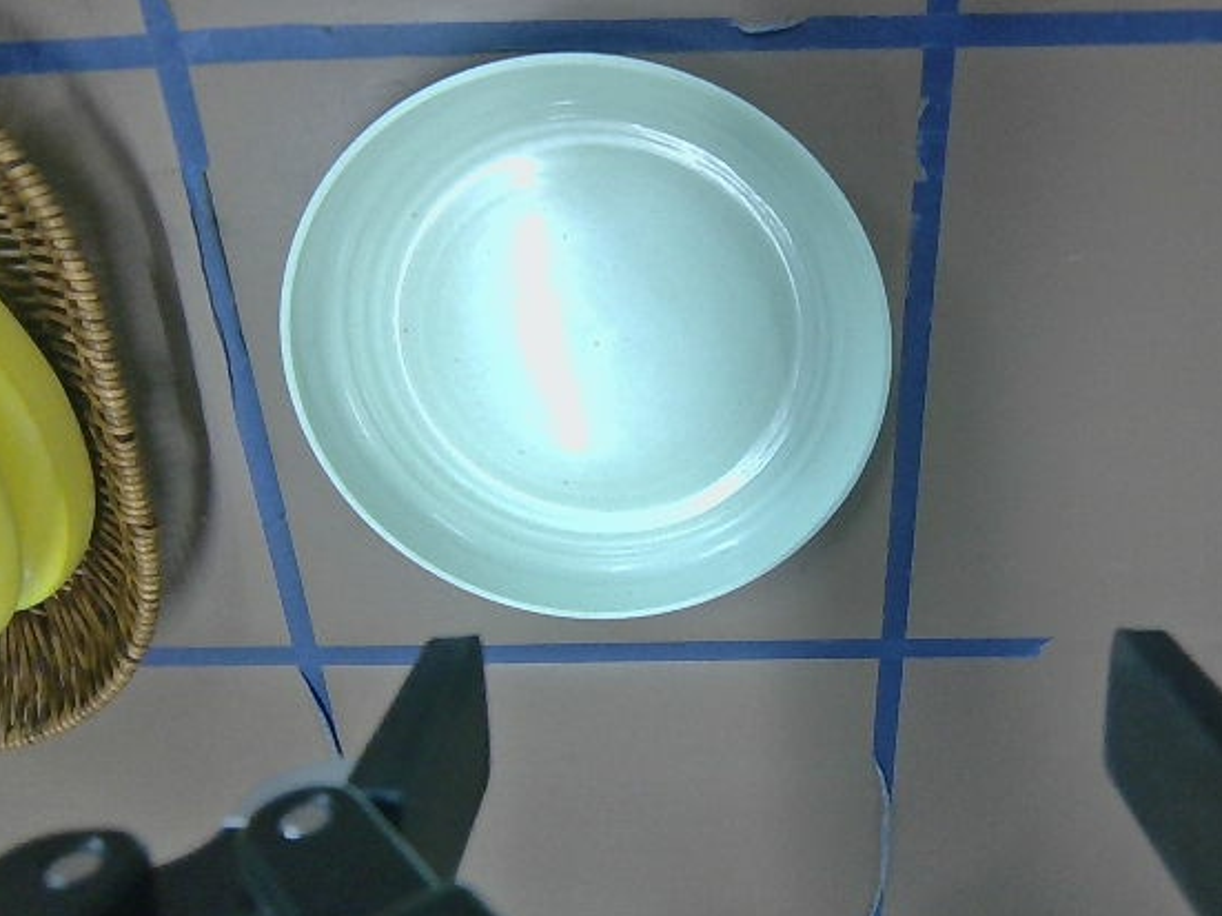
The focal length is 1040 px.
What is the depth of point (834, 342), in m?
0.34
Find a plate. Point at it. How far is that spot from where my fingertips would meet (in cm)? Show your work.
Where the fingertips would meet: at (794, 655), depth ≈ 15.9 cm
Plate: at (586, 318), depth ≈ 34.7 cm
Forward = object depth - fingertip depth = 34.7 - 15.9 = 18.8 cm
Right of the fingertips ≈ -5.6 cm
Down from the fingertips ≈ -6.7 cm
Total distance = sqrt(forward^2 + right^2 + down^2) = sqrt(18.8^2 + (-5.6)^2 + (-6.7)^2) = 20.7 cm
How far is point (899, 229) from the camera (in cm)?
34.0
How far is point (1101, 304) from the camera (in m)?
0.35
